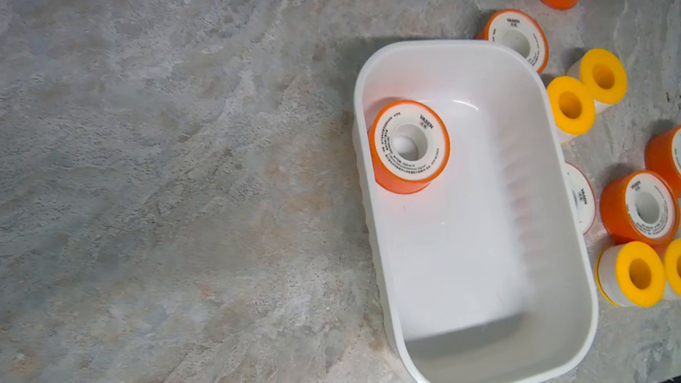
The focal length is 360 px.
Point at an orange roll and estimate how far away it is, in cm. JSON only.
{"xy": [640, 214], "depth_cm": 36.2}
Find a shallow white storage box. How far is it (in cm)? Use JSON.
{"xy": [479, 245], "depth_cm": 32.0}
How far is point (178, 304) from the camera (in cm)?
26.2
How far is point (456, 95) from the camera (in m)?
0.329
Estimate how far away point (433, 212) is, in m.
0.316
